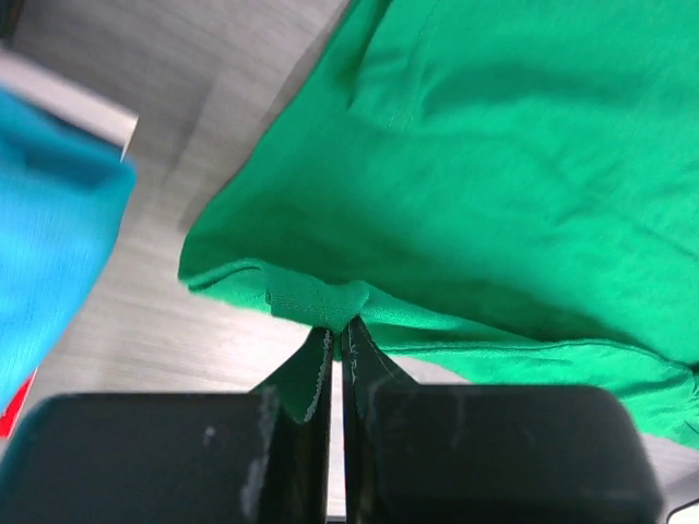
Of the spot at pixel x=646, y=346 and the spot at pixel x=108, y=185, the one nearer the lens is the spot at pixel x=108, y=185.
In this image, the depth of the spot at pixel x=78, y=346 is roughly 20.0 cm.
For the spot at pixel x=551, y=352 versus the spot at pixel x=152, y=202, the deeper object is the spot at pixel x=551, y=352.
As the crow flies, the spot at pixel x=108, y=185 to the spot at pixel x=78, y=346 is 13.1 cm.
